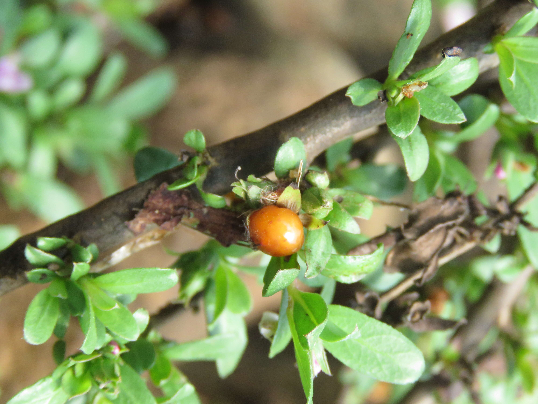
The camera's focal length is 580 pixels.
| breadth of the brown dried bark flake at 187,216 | 0.5cm |
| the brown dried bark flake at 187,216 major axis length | 1.5cm |
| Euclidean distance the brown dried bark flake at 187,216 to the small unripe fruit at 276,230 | 1.8cm |
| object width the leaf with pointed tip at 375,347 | 0.8cm |
